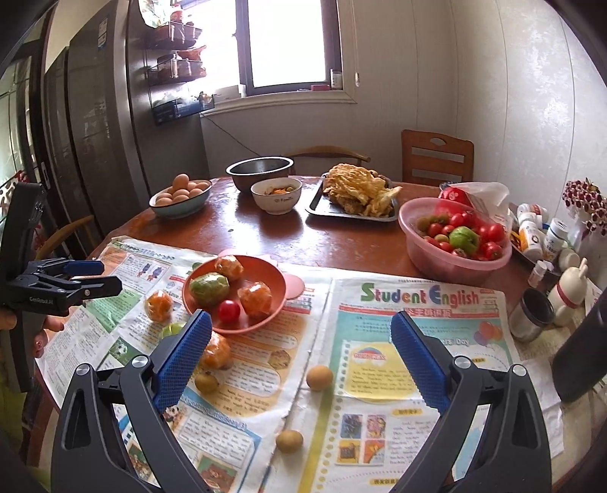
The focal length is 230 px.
- the surface at (437,345) distance from viewpoint: 8 centimetres.
- range to the surface at (440,125): 104 centimetres.
- est. distance the surface at (440,125) to the surface at (162,294): 150 centimetres.
- the surface at (162,294) vs the surface at (198,346) farther: The surface at (162,294).
- the surface at (275,231) farther than the surface at (220,340) by: 24 centimetres.
